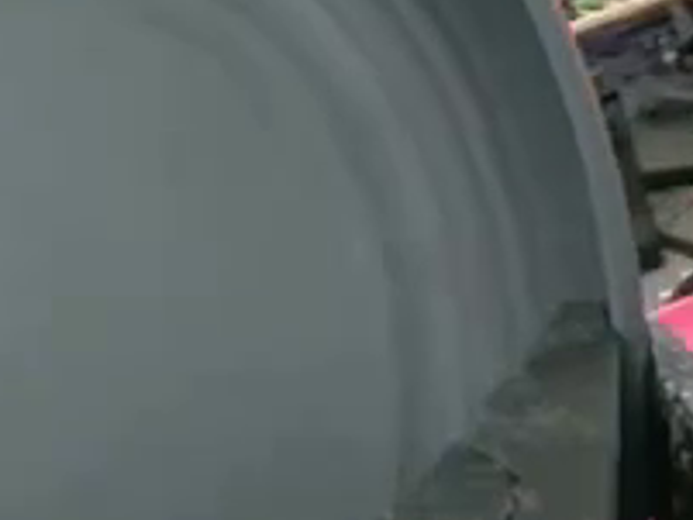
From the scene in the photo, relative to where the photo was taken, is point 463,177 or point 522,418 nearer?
point 522,418

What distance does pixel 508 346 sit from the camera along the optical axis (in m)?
0.127

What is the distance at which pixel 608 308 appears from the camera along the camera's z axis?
0.103 metres

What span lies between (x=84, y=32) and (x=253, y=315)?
0.144 feet

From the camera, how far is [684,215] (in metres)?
3.066

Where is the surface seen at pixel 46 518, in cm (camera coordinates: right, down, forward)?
(-3.6, 3.2, 14.8)

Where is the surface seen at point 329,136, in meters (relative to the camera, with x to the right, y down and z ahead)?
(-0.002, -0.016, 0.139)

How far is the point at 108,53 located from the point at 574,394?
0.089 m

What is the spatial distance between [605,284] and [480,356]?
1.01 inches

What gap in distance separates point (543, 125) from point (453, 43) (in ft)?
0.053

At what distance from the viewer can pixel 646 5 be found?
2874mm

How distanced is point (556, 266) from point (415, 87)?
2.8cm

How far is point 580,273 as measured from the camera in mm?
116

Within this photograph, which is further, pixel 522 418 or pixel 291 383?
pixel 291 383

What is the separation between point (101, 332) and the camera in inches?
5.80

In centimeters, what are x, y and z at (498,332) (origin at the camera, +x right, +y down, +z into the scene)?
(1.8, 0.8, 12.8)

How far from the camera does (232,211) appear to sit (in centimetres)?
14.3

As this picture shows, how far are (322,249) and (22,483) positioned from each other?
48 mm

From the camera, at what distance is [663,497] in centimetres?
8.8

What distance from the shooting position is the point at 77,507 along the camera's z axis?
0.147 m

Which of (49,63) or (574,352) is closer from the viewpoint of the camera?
(574,352)
